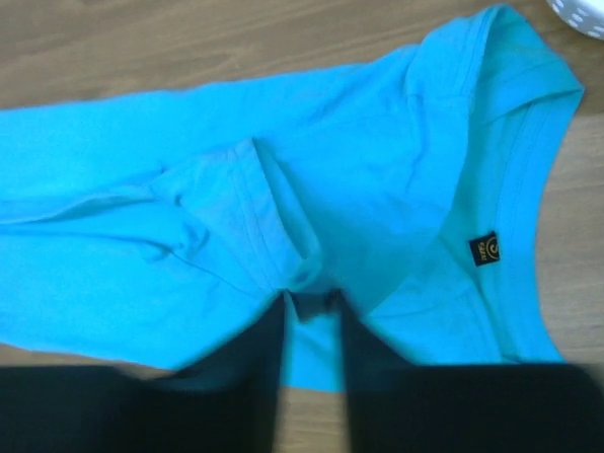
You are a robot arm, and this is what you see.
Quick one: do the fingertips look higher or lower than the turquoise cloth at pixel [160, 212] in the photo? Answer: Lower.
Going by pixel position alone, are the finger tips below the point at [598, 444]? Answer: No.
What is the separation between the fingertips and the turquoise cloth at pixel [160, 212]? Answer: Approximately 196 millimetres.
